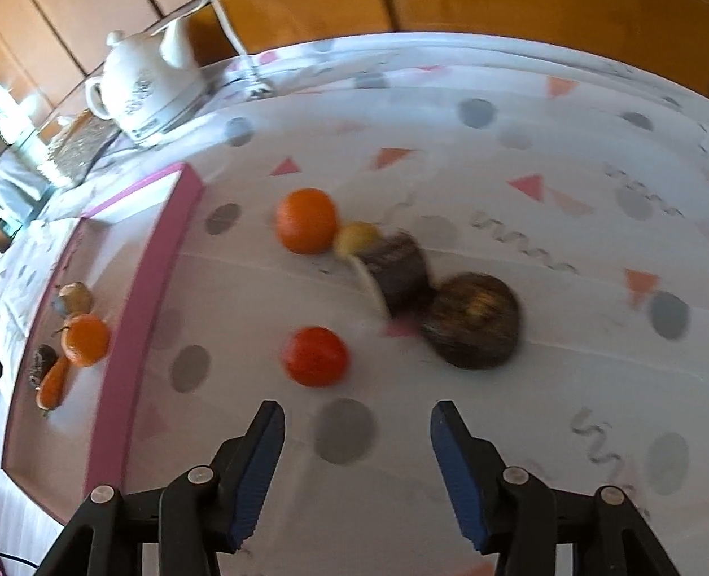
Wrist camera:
Give me the direct distance from point (223,478) to point (82,417). I need it in meters. Number only.
=> 0.219
I need to know if point (608,152) is closer than 0.4 metres to the camera. Answer yes or no.
=> Yes
Depth estimate for point (367,375), please. I need it in meters. Number only.
=> 0.162
For this image, determine the depth of point (223,478). I need it in meters. Number only.
=> 0.070
What's the camera's distance to point (319,416) (meters)? Number only.
=> 0.156
How far away does point (363,363) sit from the point where this was shot (meters)? Number only.
=> 0.166
